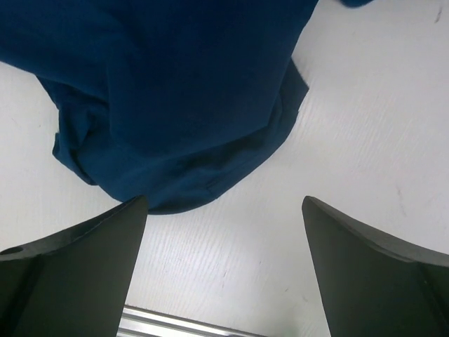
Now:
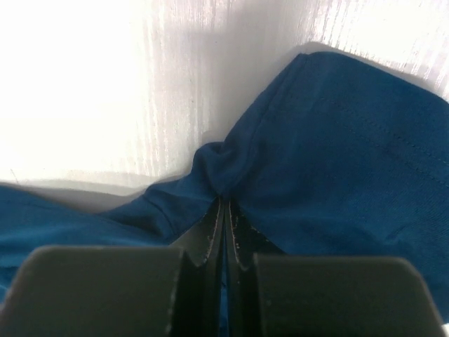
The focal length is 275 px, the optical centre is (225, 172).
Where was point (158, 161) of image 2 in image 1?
out of view
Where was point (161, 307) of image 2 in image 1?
on the gripper
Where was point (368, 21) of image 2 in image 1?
out of view
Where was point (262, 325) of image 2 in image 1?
on the gripper
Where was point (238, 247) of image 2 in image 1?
on the gripper
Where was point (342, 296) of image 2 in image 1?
on the gripper
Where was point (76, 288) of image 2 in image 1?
on the gripper
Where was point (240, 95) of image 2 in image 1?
out of view
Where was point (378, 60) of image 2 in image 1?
out of view
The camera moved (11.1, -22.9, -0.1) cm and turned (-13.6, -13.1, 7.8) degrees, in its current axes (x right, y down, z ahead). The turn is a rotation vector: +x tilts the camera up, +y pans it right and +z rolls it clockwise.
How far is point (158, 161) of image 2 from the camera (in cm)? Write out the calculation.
In image 1: out of view, so can't triangulate
Depth by eye ≈ 14.3 cm
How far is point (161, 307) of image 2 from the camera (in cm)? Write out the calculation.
In image 1: it moves with the camera, so can't triangulate
Depth by eye ≈ 3.0 cm
